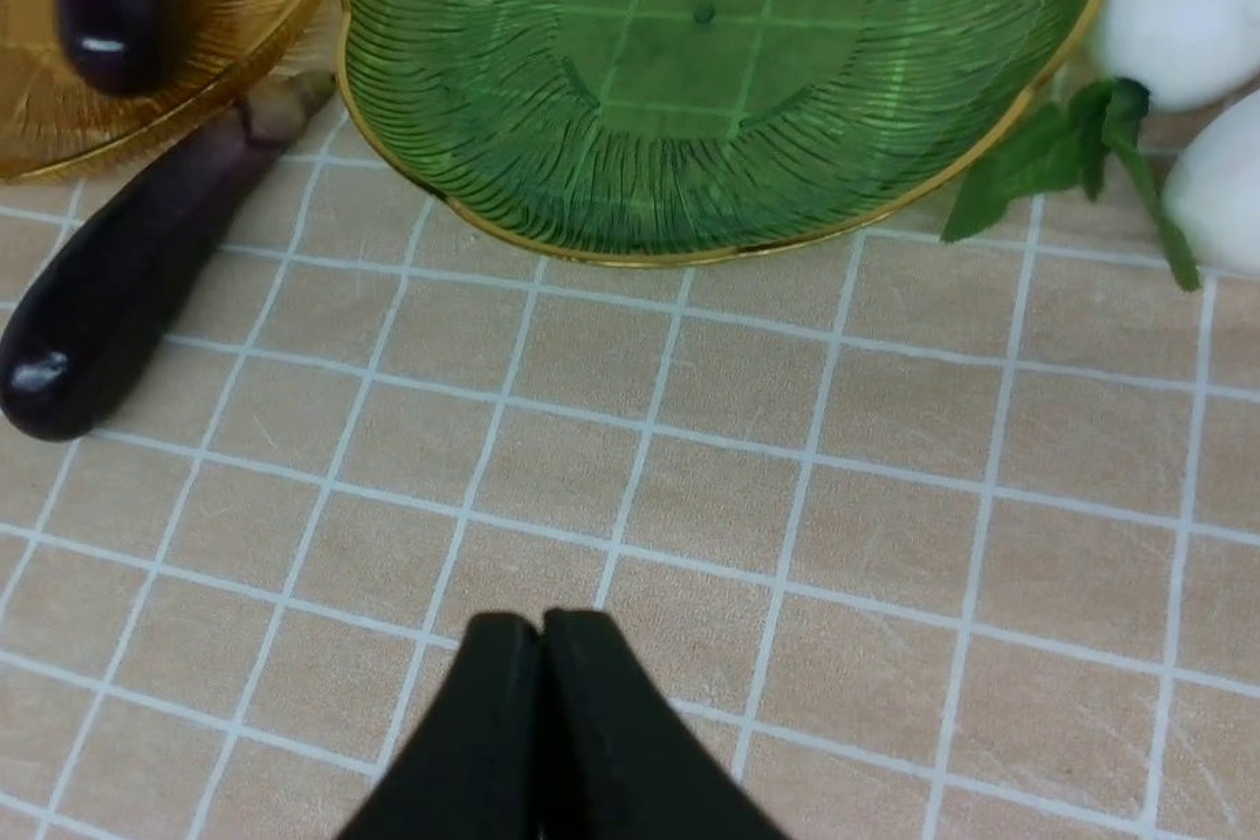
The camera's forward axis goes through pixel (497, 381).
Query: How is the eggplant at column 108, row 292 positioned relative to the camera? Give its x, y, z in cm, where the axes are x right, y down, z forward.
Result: (-12.8, -2.9, 41.1)
